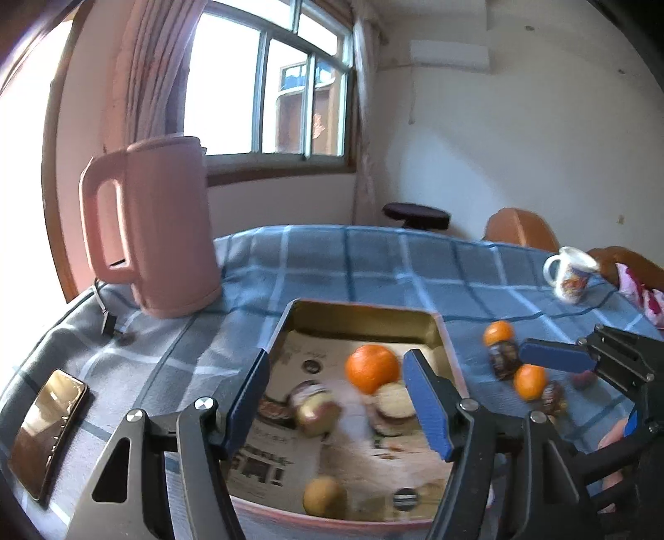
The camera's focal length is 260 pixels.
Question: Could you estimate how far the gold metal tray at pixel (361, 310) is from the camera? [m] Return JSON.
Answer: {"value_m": 0.254}

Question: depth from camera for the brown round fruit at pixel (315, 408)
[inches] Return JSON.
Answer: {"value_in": 6.3}

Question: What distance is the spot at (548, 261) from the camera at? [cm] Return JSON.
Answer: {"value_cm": 40.2}

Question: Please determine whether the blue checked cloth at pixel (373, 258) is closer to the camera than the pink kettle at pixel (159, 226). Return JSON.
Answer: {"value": false}

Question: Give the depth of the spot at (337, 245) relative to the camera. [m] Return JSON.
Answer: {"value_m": 0.424}

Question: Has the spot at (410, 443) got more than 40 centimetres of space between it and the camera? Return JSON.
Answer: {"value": false}

